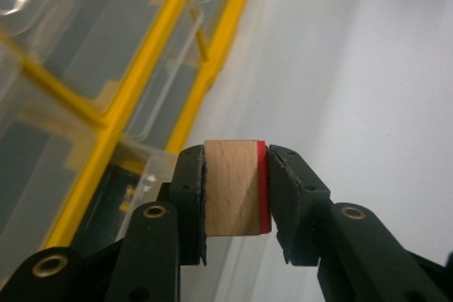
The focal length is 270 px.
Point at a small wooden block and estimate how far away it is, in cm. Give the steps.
Pixel: (237, 214)
Endpoints: (236, 141), (237, 234)
Span in pixels = √((237 − 236)² + (234 − 141)²) = 93 px
Real span ≈ 2.9 cm
Distance from the camera = focal length × real span ÷ span in pixels = 270 × 2.9 ÷ 93 = 8.4 cm
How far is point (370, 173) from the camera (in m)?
0.244
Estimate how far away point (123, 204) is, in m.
0.247
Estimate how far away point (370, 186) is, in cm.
24.0
